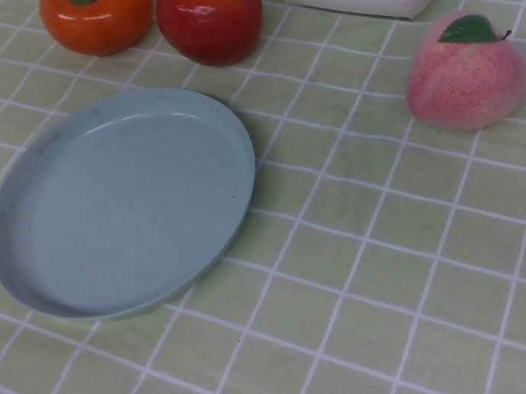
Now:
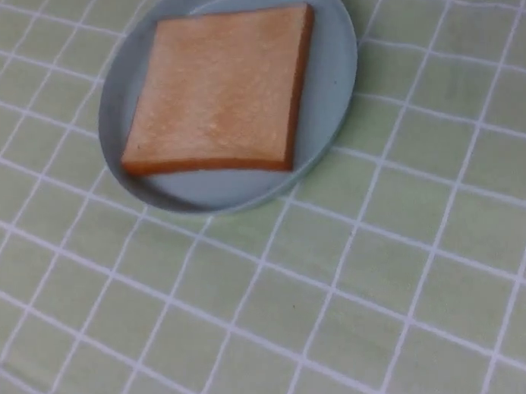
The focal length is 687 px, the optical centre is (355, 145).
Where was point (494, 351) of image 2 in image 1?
out of view
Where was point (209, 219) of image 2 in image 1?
[94, 327]
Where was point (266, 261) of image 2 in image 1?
[151, 369]
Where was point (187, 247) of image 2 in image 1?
[69, 355]
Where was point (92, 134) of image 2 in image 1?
out of view
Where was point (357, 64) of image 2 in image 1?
[255, 181]
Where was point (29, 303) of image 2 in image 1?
out of view
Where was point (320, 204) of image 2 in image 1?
[211, 313]
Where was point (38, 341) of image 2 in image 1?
out of view
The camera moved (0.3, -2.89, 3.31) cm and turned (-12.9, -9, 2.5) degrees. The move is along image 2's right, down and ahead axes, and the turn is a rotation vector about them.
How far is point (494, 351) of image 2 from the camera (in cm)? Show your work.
Match in image 1: out of view, so can't triangulate
Depth ≈ 34.8 cm
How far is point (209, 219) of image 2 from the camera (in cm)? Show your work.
Match in image 1: (94, 327)
Lens distortion: small
Without the rotation = (94, 327) rotated by (12.9, 9, -2.5) degrees = (222, 172)
Shift in y = 172 − 219 = -47 px
Pixels from centre = 172 − 145 = 27 px
Depth = (focal length × move down − pixels from centre × move ahead) ÷ shift = (687 × (-2.89) − 27 × 3.31) ÷ (-47) = (-1985.43 − 89.37) ÷ (-47) = -2074.8 ÷ (-47) = 44.1 cm
